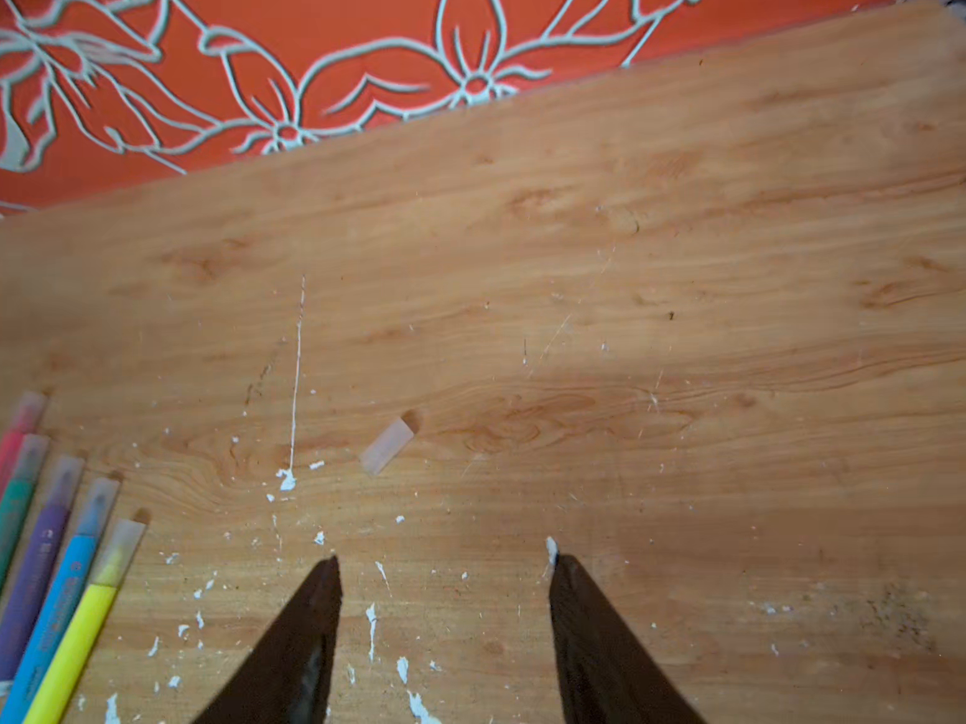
<question>Is the purple pen at pixel (31, 585) to the left or right of the gripper in the image?</question>
<answer>Left.</answer>
<question>To narrow the gripper's gap from the blue pen at pixel (81, 549), is a move to the left or to the right needed?</question>
<answer>Left.</answer>
